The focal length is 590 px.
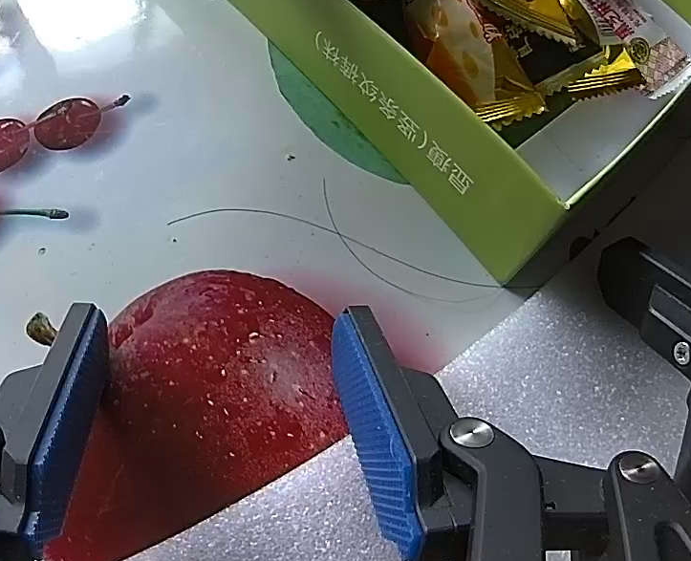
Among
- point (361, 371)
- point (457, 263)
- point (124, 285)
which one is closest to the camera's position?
point (361, 371)

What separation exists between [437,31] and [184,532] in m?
0.143

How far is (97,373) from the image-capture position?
0.355ft

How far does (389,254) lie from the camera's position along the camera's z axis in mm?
147

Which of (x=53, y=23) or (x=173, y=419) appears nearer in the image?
(x=173, y=419)

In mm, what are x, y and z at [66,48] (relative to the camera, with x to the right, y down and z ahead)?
(-85, -71, 157)

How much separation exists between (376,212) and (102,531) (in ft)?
0.328

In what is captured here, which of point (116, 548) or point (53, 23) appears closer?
point (116, 548)

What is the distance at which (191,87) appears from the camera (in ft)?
0.518

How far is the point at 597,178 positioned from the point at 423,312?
2.02 inches

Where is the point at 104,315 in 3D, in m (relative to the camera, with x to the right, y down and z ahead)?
(-0.050, 0.009, 0.116)

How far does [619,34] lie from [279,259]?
148 mm

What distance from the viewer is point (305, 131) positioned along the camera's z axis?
15.9 centimetres

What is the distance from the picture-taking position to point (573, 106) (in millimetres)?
177

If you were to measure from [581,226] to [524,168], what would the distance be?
0.047 metres

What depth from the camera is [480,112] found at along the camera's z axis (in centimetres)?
15.5

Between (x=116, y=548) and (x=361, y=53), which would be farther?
(x=361, y=53)

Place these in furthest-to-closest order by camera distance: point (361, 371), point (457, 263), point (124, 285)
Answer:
point (457, 263), point (124, 285), point (361, 371)

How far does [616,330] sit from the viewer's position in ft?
0.471

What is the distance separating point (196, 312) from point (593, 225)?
11.0 centimetres

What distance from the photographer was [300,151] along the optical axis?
0.155 metres

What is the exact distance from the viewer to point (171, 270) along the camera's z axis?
13.3 centimetres

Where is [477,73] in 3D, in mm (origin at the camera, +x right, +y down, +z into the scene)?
(39, -56, 156)
